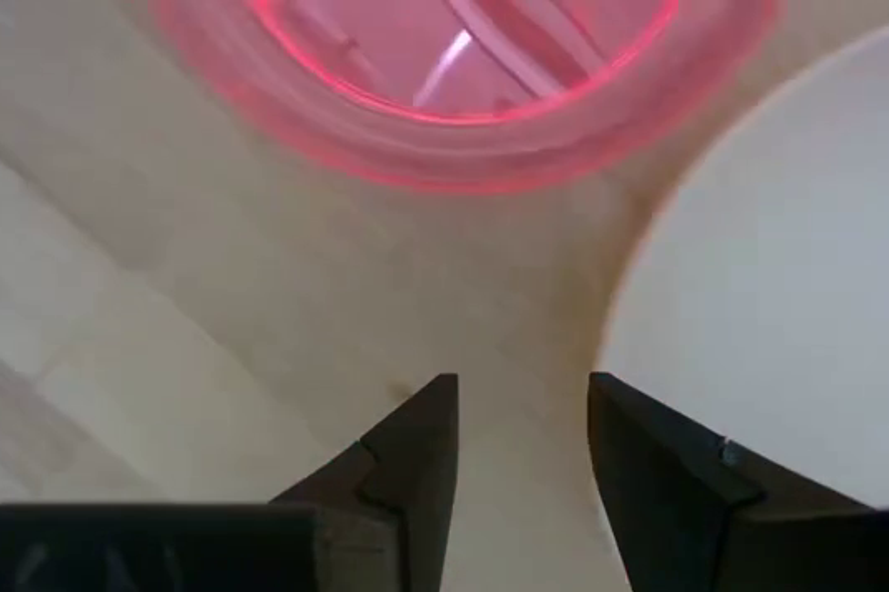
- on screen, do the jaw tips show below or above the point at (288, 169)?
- below
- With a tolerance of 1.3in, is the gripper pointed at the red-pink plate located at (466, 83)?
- no
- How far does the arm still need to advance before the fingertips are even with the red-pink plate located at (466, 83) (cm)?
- 4.3cm
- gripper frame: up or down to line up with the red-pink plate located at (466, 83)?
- up
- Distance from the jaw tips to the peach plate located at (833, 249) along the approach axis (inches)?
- 1.3in
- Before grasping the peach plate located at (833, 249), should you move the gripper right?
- yes
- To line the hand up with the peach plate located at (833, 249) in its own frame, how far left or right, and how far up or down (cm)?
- right 8.1cm, up 2.1cm
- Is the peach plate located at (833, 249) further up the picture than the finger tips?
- yes
